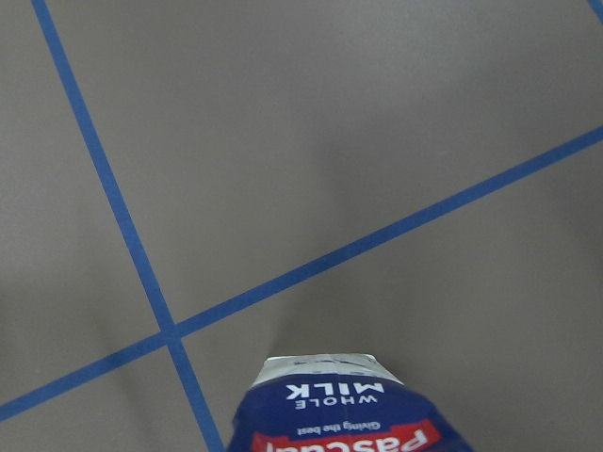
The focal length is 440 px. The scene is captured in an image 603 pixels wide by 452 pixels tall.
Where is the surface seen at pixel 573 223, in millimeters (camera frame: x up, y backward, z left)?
(4, -312, -194)

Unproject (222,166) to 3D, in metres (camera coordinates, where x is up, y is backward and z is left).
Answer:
(0.046, -0.320, 0.058)

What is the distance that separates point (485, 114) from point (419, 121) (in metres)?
0.05

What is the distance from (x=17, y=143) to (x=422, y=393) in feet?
1.12

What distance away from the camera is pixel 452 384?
0.962ft

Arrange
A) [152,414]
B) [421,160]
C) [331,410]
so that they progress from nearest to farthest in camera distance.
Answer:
[331,410] → [152,414] → [421,160]

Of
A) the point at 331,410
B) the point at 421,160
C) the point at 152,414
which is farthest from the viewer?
the point at 421,160

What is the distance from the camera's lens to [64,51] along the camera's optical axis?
337mm

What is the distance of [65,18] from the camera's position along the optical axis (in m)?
0.34

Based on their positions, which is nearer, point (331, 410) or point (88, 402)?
point (331, 410)

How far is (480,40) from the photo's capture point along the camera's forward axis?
13.28 inches

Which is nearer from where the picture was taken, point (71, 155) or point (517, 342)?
point (517, 342)

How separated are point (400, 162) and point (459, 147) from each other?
0.147ft

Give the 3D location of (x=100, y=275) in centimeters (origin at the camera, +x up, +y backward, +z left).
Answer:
(-3.3, -30.6, 14.1)

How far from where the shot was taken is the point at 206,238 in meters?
0.31

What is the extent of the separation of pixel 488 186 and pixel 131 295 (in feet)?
0.87

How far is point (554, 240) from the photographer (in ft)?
1.02

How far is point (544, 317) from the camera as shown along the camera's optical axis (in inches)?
11.84

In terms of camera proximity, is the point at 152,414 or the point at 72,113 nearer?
the point at 152,414

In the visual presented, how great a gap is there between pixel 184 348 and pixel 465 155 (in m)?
0.24

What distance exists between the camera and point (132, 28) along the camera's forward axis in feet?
1.12

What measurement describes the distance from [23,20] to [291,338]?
0.32 metres

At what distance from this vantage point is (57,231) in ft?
1.02
